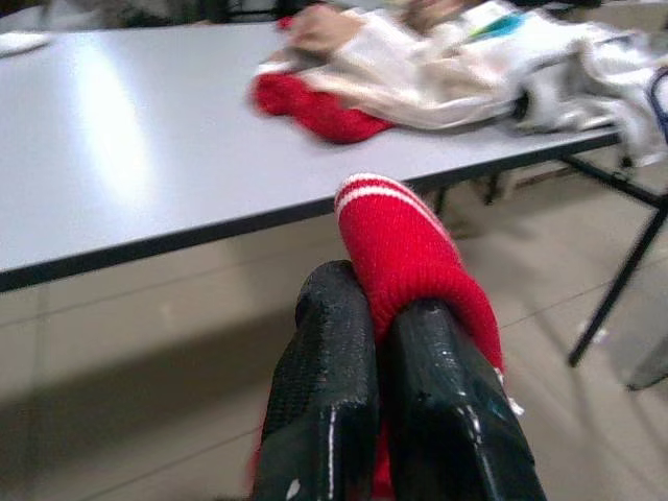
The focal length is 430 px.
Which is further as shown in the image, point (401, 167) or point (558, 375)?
point (558, 375)

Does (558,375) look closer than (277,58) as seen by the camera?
No

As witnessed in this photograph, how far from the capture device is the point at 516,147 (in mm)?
379

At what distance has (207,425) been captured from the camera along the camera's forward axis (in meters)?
0.92

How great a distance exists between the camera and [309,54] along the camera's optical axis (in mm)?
427

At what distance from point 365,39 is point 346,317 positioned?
42.0 centimetres

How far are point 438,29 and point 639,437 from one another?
3.142 ft

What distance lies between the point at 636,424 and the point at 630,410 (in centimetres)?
3.2

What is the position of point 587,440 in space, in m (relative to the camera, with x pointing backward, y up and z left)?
(-0.895, -0.410, -0.535)

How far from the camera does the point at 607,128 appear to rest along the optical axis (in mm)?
438

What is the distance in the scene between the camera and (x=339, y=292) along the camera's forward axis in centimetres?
7.1

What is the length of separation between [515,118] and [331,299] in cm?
40.5

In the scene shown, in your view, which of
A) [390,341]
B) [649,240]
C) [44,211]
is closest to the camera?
[390,341]

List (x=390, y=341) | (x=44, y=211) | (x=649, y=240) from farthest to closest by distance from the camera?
(x=649, y=240) > (x=44, y=211) > (x=390, y=341)

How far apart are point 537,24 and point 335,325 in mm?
462

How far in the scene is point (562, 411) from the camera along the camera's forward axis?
3.097 ft

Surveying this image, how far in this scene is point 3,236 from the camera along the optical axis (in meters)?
0.27

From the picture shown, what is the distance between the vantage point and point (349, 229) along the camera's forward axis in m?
0.09

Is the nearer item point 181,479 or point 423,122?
point 423,122

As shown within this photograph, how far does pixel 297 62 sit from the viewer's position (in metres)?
0.43

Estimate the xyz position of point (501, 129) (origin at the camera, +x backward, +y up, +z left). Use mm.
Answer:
(-402, 114, -157)

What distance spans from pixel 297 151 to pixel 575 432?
91.2 cm

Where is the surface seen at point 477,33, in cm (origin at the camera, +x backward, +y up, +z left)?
(-41.6, 21.3, -13.9)
